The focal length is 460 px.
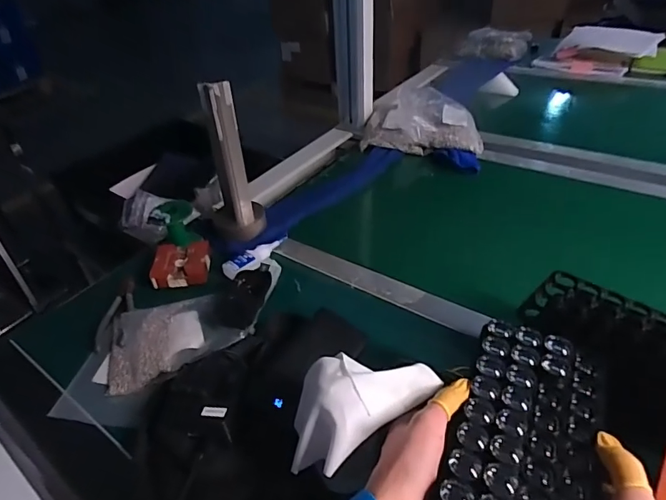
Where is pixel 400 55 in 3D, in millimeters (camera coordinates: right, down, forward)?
(344, -1012, 2426)

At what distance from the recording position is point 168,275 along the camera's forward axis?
644 millimetres

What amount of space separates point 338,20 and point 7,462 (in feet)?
3.006

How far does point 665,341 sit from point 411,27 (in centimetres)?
226.2

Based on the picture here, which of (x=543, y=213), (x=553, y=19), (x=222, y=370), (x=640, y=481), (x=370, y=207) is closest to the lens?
(x=640, y=481)

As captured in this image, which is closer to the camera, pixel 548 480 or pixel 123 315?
pixel 548 480

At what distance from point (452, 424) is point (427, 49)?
248.7cm

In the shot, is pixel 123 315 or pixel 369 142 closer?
pixel 123 315

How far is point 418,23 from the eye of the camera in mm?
2374

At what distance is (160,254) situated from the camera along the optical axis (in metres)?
0.671

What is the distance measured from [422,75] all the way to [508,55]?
0.730 ft

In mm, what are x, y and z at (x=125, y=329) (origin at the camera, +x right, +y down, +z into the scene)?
(-272, 104, 577)

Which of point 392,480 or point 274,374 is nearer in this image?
point 392,480

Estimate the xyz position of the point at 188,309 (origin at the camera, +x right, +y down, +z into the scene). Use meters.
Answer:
(-0.198, 0.081, 0.614)

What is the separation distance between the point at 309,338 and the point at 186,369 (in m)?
0.147

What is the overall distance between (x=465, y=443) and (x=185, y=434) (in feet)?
0.886

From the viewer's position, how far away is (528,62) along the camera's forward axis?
1299 millimetres

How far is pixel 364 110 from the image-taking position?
1.033 m

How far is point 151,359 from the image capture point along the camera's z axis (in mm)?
544

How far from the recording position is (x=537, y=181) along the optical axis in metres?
0.878

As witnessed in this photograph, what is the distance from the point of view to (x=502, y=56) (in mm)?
1270

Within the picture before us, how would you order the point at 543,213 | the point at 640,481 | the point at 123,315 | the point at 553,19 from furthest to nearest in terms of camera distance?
the point at 553,19, the point at 543,213, the point at 123,315, the point at 640,481

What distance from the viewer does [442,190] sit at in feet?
3.258
